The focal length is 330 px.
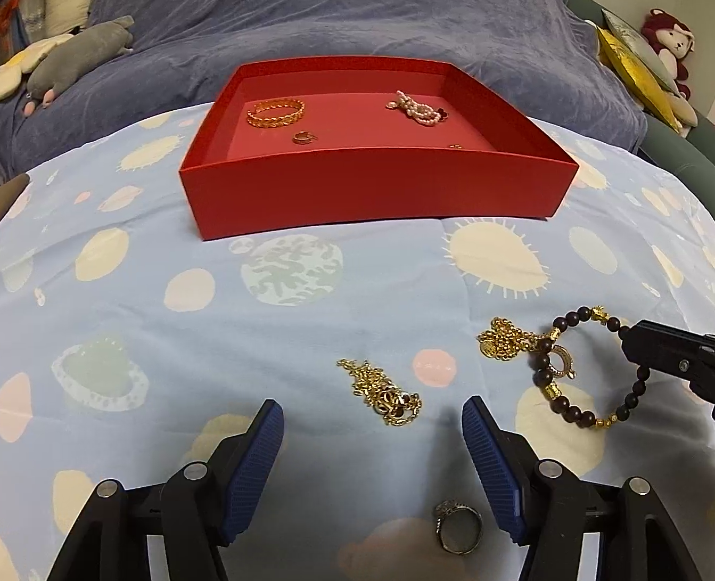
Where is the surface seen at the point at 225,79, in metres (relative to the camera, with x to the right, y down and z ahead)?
(-0.310, -0.498, 0.609)

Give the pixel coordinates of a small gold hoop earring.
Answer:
(561, 362)

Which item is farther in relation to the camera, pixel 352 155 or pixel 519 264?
pixel 519 264

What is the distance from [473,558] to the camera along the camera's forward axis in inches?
3.45

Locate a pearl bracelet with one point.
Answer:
(418, 109)

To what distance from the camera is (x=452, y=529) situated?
0.10 metres

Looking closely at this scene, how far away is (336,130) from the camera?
0.27 metres

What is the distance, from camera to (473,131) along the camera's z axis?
0.29 m

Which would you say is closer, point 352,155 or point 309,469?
point 309,469

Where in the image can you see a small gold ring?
(302, 138)

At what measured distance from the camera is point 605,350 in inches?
5.85

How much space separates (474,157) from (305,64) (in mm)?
252

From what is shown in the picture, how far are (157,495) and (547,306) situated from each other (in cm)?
19.7

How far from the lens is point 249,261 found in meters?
0.17

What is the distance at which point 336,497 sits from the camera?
0.10 metres

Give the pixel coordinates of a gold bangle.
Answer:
(276, 113)

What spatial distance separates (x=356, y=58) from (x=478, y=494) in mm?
395

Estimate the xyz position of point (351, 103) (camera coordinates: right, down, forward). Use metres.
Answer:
(-0.009, -0.202, 0.315)

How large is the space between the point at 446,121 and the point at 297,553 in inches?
14.16

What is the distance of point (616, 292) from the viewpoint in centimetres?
17.9

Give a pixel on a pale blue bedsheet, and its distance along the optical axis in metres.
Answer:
(159,311), 0.147 metres

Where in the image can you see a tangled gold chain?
[381,393]

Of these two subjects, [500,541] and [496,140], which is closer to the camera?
[500,541]
